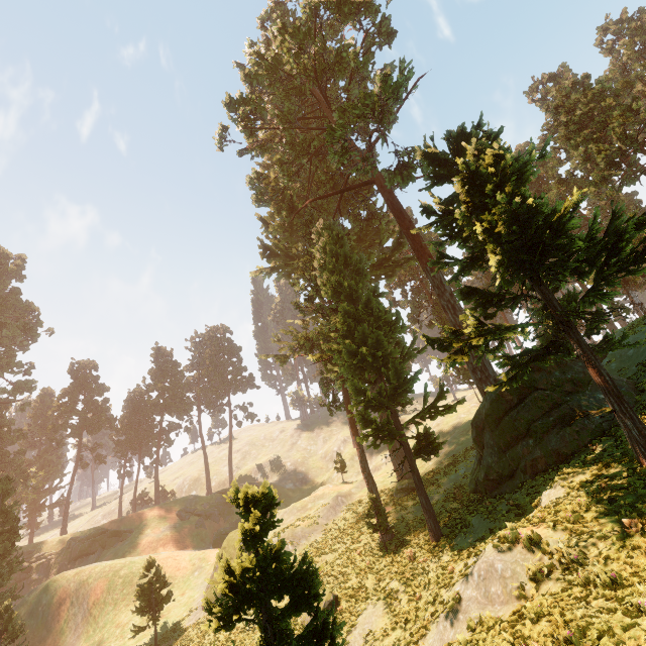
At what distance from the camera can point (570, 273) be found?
13398mm

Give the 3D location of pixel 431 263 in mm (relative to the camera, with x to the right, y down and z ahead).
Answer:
(5979, -3253, 17797)

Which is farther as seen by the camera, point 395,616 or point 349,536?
point 349,536

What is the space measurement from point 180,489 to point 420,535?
6689 centimetres

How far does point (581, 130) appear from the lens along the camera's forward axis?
1278 inches

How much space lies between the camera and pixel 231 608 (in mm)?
6562

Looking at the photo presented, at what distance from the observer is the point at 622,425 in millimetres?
11023

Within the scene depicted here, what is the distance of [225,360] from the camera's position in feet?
239

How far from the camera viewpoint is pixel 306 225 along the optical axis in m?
34.9

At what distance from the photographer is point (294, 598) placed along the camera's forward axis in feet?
23.6

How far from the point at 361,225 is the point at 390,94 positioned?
18.6m

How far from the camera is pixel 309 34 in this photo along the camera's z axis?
84.7 ft

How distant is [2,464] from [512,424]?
217ft

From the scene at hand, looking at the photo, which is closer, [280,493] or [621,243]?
[621,243]

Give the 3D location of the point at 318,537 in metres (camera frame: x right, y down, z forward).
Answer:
(-0.42, 19.96, 30.06)

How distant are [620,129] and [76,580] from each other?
228 ft

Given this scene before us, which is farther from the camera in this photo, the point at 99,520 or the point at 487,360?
the point at 99,520

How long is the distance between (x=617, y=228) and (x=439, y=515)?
68.3ft

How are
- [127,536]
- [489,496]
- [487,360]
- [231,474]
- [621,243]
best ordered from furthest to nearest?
[231,474] → [127,536] → [487,360] → [489,496] → [621,243]

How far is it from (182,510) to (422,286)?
5235cm

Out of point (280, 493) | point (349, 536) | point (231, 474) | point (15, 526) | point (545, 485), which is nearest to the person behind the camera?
point (545, 485)

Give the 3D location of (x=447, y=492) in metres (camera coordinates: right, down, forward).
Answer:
(10.49, 14.22, 27.17)

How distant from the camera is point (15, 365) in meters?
49.1
